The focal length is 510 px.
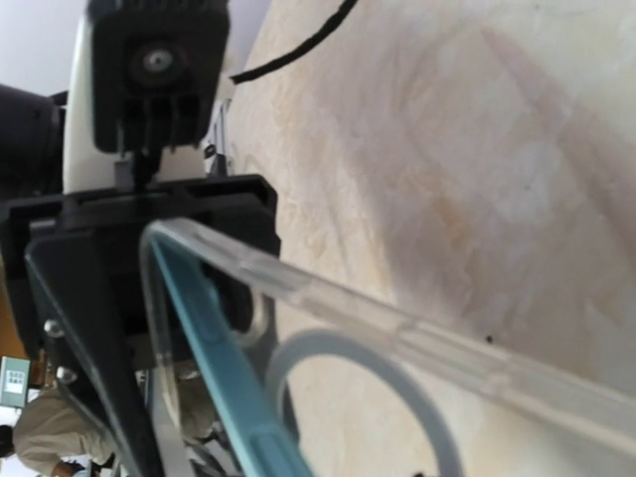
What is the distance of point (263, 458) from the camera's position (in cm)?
8.2

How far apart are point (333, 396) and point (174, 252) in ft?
0.467

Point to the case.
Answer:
[417, 333]

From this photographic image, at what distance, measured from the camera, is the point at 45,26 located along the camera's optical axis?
57.0 cm

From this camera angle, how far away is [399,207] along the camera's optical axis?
23.0 centimetres

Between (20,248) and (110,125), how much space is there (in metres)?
0.058

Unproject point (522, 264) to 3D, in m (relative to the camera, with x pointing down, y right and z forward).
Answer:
(0.008, 0.067, 0.156)

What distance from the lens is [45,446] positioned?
2505 millimetres

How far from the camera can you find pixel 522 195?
0.162 meters

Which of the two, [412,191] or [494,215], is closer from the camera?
[494,215]

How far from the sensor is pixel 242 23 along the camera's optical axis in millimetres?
597

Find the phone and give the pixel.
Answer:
[204,333]

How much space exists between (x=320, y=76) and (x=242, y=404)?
30.8 cm

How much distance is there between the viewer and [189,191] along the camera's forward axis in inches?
7.02

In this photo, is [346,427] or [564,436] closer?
[564,436]

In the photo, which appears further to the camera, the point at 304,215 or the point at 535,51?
the point at 304,215

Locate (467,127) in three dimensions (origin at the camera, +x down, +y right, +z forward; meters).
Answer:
(-0.044, 0.062, 0.195)

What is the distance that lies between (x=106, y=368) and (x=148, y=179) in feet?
0.249

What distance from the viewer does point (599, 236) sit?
0.430ft
